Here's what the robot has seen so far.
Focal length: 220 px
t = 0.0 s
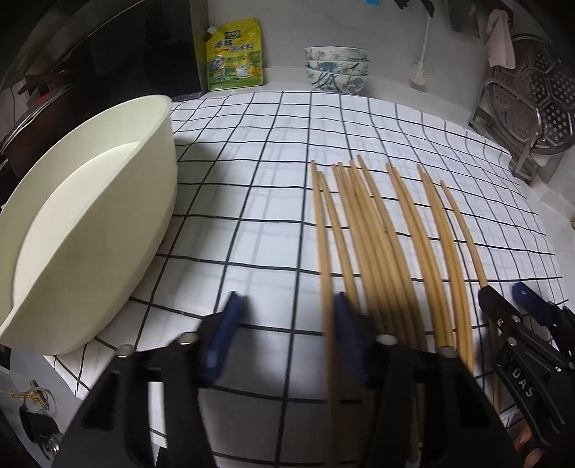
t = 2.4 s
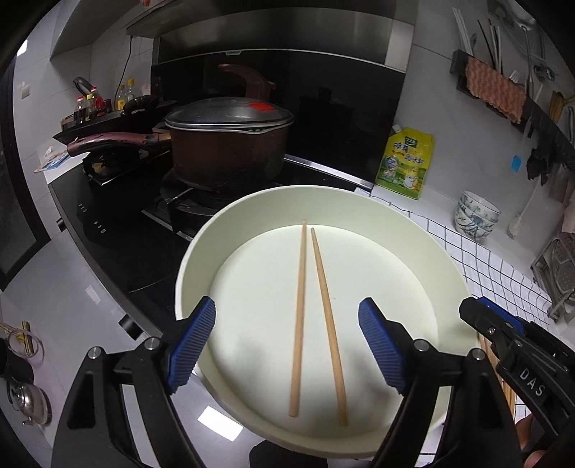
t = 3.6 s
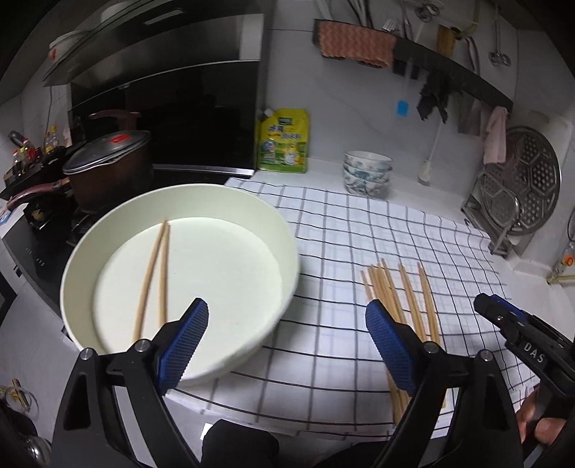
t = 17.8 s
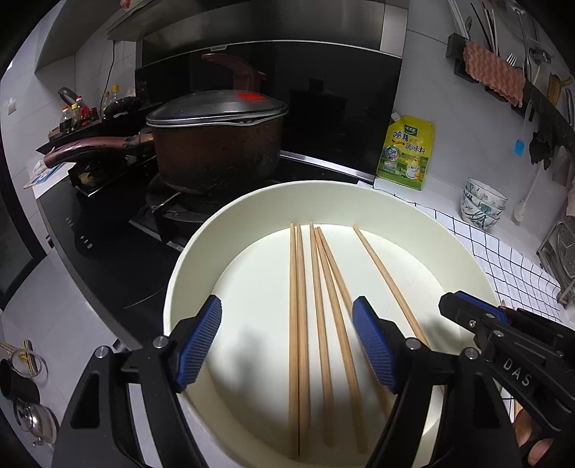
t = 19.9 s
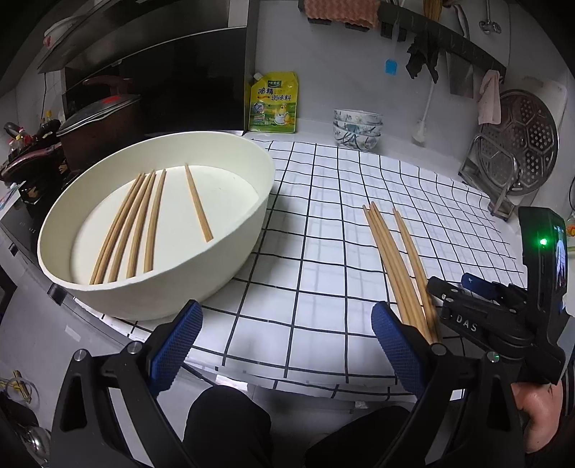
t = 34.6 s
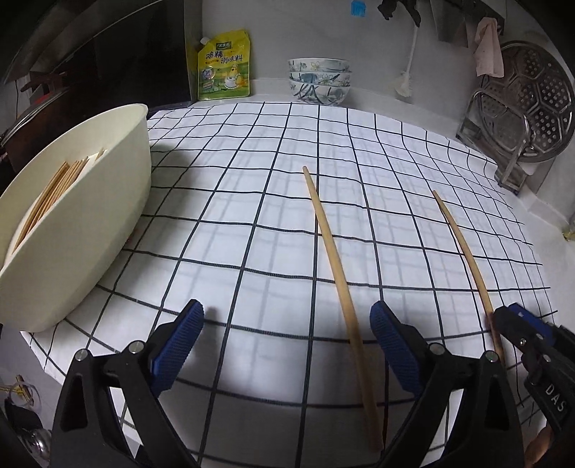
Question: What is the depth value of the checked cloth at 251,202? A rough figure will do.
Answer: Roughly 18 centimeters.

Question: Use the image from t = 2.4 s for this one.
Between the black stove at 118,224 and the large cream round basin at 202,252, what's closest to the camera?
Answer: The large cream round basin.

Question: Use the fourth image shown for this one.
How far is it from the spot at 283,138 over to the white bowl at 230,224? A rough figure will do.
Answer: Roughly 38 centimeters.

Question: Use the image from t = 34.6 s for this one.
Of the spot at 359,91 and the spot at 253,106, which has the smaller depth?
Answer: The spot at 253,106.

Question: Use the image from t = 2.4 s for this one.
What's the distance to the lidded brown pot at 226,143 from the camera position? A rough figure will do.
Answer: Roughly 23 centimeters.

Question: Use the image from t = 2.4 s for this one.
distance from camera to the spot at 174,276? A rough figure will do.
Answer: Roughly 24 centimeters.

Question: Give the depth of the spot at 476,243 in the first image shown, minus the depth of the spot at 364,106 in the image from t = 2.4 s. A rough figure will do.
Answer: -25 centimeters.

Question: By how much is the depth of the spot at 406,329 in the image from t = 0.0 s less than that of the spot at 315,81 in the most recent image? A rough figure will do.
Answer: 18 centimeters.

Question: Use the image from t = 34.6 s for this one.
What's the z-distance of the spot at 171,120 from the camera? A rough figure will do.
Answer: Roughly 31 centimeters.

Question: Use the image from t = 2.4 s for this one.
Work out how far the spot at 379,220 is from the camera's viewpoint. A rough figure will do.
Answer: Roughly 28 centimeters.

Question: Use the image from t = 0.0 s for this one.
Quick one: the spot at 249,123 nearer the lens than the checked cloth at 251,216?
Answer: No.

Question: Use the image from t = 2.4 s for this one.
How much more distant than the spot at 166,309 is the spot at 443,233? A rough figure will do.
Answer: Roughly 17 centimeters.

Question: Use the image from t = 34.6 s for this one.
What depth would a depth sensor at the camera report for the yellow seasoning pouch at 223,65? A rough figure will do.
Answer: Roughly 36 centimeters.

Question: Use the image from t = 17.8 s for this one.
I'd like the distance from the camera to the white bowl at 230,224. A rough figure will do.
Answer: Roughly 20 centimeters.

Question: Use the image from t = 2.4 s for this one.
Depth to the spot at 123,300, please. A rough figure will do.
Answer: Roughly 20 centimeters.

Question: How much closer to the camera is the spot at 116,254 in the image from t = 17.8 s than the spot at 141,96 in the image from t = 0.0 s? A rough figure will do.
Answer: 12 centimeters.

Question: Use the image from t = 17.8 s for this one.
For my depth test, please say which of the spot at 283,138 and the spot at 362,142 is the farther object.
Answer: The spot at 283,138.

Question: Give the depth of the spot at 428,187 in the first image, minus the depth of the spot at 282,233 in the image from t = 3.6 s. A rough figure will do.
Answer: -8 centimeters.

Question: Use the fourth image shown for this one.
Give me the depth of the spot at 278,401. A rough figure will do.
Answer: Roughly 13 centimeters.

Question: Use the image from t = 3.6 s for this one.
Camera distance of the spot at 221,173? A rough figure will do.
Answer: Roughly 55 centimeters.

